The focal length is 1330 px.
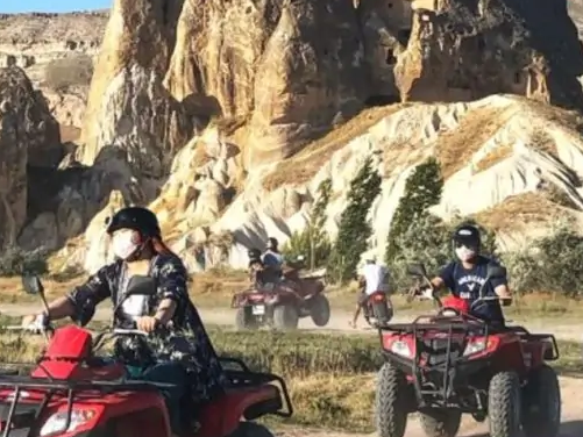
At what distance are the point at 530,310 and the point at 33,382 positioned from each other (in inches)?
1017

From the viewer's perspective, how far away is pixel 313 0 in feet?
231

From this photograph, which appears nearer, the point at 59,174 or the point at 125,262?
the point at 125,262

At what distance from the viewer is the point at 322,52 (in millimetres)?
69620

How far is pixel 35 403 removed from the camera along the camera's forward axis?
694 cm

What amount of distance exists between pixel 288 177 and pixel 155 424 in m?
57.9

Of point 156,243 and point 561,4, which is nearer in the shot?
point 156,243

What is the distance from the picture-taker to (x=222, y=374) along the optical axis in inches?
320

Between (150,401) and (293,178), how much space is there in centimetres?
5763

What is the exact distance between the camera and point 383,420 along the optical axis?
11.7 meters

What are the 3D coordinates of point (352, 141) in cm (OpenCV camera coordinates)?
(297, -380, 6530)

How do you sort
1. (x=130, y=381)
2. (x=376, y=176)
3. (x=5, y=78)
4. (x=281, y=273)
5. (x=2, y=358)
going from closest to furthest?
(x=130, y=381) < (x=2, y=358) < (x=281, y=273) < (x=376, y=176) < (x=5, y=78)

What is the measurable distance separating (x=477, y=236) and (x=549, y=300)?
79.0ft

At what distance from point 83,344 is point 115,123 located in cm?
7154

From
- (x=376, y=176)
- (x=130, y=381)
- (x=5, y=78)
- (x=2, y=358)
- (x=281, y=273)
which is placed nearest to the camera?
(x=130, y=381)

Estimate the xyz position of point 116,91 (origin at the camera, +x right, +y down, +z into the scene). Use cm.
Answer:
(-1005, -737, 7811)

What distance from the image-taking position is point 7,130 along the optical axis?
7374cm

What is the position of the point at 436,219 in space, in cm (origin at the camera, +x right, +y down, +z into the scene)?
(539, 2, 4909)

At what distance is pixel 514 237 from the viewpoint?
4813 centimetres

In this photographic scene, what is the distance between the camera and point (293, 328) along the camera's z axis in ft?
87.8

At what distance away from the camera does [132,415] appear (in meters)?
7.23

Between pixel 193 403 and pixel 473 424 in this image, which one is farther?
pixel 473 424

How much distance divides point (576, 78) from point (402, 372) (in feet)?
227
